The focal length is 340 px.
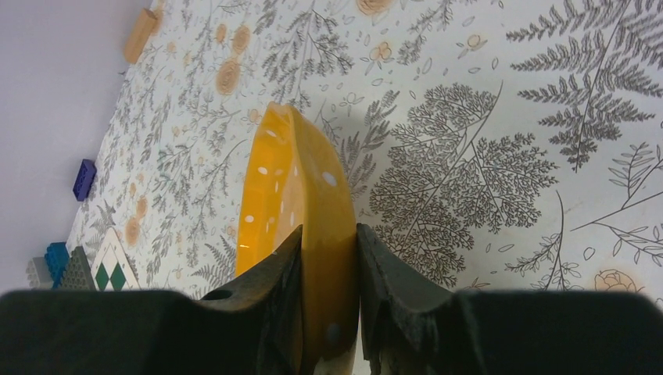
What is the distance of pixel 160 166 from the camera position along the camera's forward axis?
1.405 feet

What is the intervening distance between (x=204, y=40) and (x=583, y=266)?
413mm

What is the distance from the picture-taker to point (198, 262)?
367 mm

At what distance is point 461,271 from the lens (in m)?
0.21

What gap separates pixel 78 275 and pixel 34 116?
0.25m

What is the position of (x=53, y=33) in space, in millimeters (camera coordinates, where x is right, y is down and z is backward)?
(-363, -203, -432)

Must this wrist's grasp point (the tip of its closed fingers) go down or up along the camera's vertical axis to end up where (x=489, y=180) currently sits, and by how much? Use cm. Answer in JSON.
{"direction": "up", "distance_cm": 2.5}

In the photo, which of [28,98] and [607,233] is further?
[28,98]

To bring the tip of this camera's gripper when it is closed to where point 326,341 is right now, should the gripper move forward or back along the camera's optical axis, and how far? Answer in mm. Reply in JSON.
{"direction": "back", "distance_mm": 45}

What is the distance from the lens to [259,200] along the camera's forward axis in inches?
9.15

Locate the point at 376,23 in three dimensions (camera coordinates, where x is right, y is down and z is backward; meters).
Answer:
(0.032, -0.128, -0.256)

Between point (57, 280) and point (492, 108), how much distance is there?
71.1 cm

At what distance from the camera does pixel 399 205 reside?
0.774 feet

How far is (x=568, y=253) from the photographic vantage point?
0.584 feet

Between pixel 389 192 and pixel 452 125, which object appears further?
pixel 389 192

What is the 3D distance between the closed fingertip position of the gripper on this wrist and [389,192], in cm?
10.1

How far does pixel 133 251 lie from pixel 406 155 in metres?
0.41

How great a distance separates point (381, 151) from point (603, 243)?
0.457 feet

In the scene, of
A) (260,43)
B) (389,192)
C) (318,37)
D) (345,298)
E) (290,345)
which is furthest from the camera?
(260,43)

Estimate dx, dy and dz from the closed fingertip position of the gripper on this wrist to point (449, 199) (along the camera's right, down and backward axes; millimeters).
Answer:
(74, -13, -67)

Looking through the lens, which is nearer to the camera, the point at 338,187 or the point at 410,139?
the point at 338,187

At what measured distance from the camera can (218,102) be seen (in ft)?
1.20

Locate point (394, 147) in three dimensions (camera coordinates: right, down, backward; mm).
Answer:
(42, -31, -241)

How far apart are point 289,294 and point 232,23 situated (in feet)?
1.17

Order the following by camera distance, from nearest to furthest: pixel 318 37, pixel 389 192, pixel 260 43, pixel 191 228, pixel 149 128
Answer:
1. pixel 389 192
2. pixel 318 37
3. pixel 260 43
4. pixel 191 228
5. pixel 149 128

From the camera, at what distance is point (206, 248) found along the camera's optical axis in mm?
360

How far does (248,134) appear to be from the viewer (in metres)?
0.33
